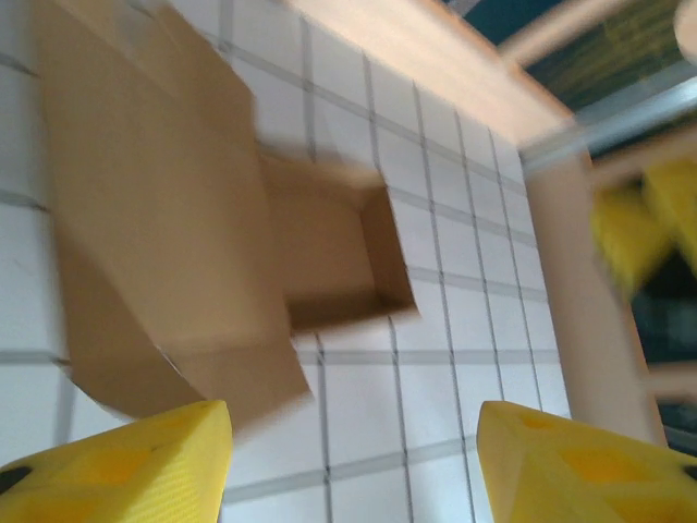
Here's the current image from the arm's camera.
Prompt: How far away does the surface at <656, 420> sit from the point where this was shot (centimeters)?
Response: Around 62.9 cm.

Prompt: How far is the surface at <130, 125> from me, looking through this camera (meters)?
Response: Depth: 0.205 m.

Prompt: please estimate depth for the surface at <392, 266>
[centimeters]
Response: Somewhere near 45.0 cm.

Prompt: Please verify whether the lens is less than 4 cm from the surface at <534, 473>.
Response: No.

